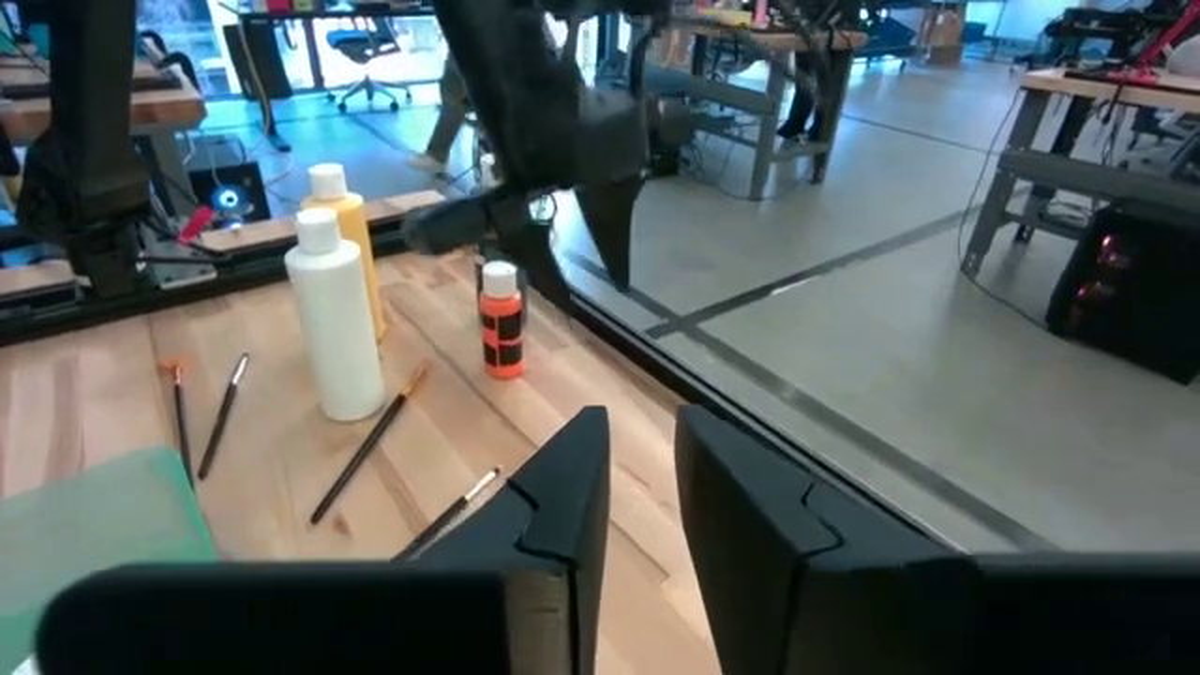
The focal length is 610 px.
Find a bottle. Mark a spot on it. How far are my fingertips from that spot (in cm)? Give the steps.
Where the fingertips would meet: pixel (655, 435), depth ≈ 10.9 cm
Bottle: pixel (323, 261), depth ≈ 40.9 cm
Ahead = object depth - fingertip depth = 40.9 - 10.9 = 30.0 cm
Right of the fingertips ≈ -19.4 cm
Down from the fingertips ≈ -6.6 cm
Total distance = √(ahead² + right² + down²) = √(30.0² + (-19.4)² + (-6.6)²) = 36.3 cm
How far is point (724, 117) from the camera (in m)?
3.624
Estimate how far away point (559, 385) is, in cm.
52.8
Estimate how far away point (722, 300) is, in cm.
242.8
